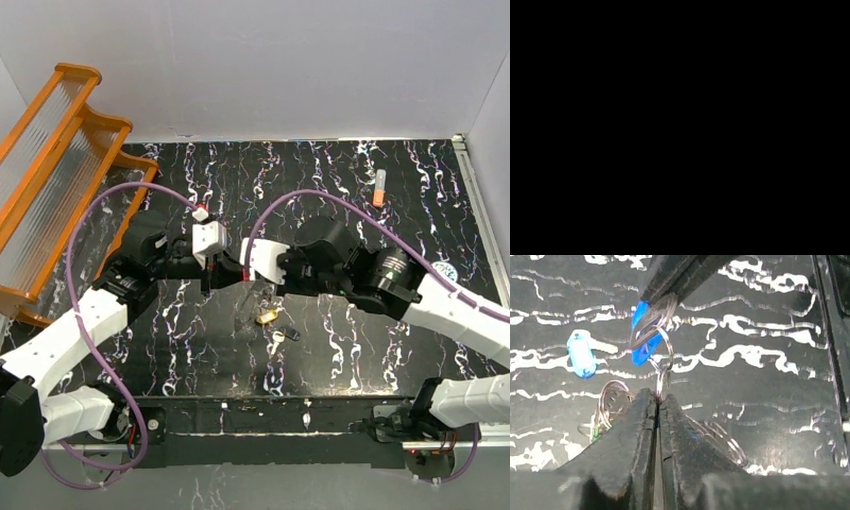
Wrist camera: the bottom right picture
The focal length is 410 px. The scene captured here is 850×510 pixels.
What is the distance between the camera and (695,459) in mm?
85

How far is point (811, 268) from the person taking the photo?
19.05 inches

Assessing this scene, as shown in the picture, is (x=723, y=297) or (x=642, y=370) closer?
(x=642, y=370)

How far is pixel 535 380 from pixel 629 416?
0.313 m

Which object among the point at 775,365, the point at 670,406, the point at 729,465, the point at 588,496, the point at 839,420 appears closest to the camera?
the point at 588,496

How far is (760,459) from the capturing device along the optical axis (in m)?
0.369

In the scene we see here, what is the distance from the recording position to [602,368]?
0.408 meters

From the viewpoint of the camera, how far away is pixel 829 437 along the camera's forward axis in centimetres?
38.1

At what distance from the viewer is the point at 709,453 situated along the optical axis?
0.295 feet

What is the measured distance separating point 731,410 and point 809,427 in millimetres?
72

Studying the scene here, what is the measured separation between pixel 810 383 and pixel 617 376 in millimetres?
190

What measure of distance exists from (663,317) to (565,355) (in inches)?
11.12

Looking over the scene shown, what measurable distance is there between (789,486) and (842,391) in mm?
401

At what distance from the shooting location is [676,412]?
119 mm

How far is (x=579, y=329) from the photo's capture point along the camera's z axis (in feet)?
1.410

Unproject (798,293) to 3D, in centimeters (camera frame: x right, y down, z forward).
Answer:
(13.4, -10.1, 46.4)

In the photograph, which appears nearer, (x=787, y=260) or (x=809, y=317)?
(x=809, y=317)

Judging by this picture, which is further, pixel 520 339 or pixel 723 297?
pixel 723 297

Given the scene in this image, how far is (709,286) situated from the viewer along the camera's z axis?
1.523ft

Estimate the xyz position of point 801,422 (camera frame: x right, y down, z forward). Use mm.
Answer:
(112, 36, 388)

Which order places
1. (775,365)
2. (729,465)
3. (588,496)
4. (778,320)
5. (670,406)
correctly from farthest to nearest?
1. (778,320)
2. (775,365)
3. (670,406)
4. (729,465)
5. (588,496)

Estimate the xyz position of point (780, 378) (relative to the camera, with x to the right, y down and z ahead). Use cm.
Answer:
(9.9, -0.4, 40.9)

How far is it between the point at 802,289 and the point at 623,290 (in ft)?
0.674
